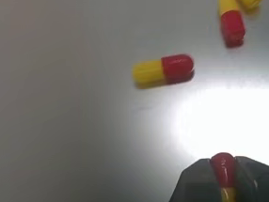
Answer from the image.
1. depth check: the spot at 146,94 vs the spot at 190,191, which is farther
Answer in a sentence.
Of the spot at 146,94 and the spot at 190,191, the camera is farther from the spot at 146,94.
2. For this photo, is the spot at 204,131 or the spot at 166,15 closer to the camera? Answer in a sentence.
Of the spot at 204,131 and the spot at 166,15, nearest the camera position is the spot at 204,131.
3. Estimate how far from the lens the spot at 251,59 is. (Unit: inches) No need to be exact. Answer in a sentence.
From the viewpoint of this photo, the spot at 251,59 is 5 in away.
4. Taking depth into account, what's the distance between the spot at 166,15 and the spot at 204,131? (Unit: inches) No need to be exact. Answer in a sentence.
A straight line from the spot at 166,15 to the spot at 204,131 would be 2 in long.
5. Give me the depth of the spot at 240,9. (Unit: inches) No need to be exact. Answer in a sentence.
The depth at the spot at 240,9 is 6 in.
